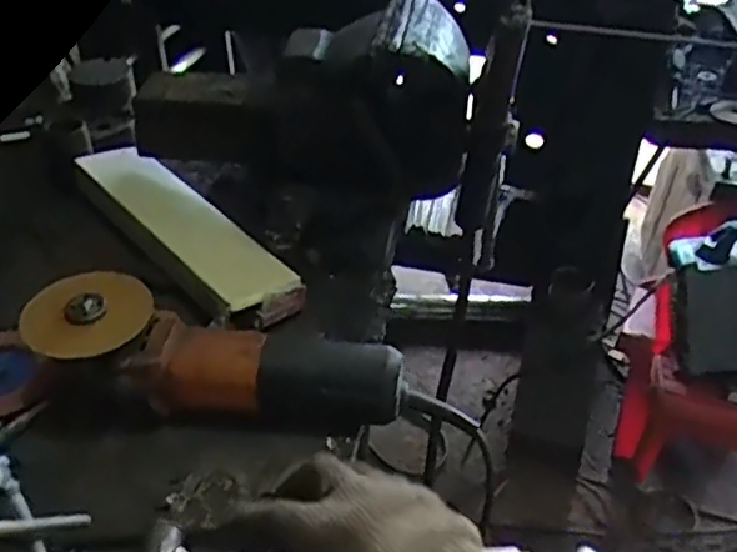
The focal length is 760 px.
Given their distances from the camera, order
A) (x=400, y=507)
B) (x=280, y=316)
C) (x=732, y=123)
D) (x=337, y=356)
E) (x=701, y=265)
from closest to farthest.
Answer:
(x=400, y=507)
(x=337, y=356)
(x=280, y=316)
(x=732, y=123)
(x=701, y=265)

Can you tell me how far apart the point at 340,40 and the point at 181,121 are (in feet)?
0.86

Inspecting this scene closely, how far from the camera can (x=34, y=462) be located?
574mm

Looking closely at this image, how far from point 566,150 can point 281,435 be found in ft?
3.15

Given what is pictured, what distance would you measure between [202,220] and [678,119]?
2.827 feet

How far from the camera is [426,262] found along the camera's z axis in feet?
5.67

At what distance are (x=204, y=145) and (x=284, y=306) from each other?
0.28 meters

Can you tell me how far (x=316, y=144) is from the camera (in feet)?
2.36

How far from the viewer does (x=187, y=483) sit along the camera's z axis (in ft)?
1.82

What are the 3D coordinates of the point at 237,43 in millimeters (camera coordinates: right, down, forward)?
(-273, -487, 1580)

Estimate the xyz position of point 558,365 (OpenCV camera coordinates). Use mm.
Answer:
(456, 214, 1807)

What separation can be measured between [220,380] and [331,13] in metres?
0.87

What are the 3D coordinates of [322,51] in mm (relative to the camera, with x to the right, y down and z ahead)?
(-41, -201, 678)

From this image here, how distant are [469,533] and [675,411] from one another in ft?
4.12

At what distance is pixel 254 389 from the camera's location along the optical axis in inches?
22.06

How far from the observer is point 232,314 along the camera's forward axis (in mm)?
635

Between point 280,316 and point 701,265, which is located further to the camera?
point 701,265

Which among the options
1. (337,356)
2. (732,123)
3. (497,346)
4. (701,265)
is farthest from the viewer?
(497,346)

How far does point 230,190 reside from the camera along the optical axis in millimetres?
819

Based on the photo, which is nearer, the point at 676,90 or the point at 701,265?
the point at 676,90

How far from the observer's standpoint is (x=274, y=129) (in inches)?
28.08

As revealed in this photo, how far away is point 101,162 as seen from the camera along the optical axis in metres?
0.78
